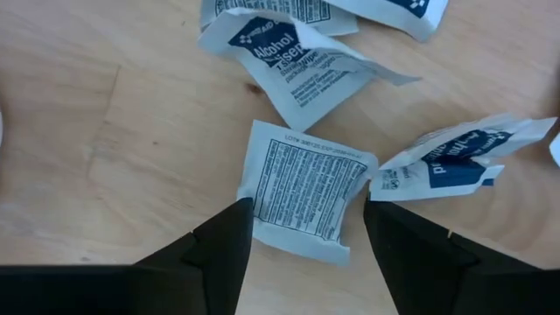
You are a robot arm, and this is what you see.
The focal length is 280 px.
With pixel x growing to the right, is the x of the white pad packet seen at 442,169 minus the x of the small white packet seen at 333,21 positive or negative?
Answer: Positive.
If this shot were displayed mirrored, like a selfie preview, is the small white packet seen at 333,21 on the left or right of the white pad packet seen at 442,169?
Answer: Right.
